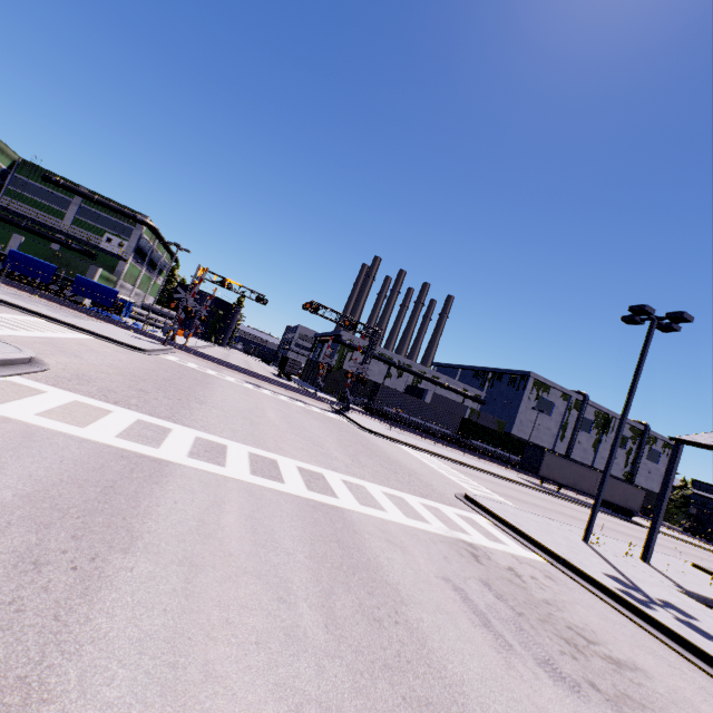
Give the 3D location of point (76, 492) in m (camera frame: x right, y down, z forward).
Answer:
(-3.74, 1.82, 4.76)

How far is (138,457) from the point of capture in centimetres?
664

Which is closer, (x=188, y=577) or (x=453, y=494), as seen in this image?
(x=188, y=577)

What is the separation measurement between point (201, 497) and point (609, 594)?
33.3ft

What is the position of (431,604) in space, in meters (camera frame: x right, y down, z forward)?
(1.15, 3.79, 5.45)

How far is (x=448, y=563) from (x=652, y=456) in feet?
284

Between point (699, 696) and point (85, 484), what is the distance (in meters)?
10.2

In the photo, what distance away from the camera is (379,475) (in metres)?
13.2

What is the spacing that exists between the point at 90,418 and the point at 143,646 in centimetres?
623

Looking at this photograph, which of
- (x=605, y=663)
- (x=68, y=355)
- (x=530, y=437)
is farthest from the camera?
(x=530, y=437)

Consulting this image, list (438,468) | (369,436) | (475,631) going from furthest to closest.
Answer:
1. (369,436)
2. (438,468)
3. (475,631)

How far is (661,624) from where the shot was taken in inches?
312

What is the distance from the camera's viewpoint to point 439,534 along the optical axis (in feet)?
29.5

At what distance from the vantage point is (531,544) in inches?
446

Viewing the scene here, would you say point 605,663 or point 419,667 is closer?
point 419,667

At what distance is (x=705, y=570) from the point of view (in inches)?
746

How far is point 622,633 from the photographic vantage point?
719cm

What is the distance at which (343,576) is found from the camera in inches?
207

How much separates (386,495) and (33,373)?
10095mm

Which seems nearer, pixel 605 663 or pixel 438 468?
pixel 605 663

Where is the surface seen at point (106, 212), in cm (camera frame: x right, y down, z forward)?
(-3554, -2050, 5066)

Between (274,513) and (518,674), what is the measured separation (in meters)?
4.24

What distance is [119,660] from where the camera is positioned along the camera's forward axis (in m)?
2.79
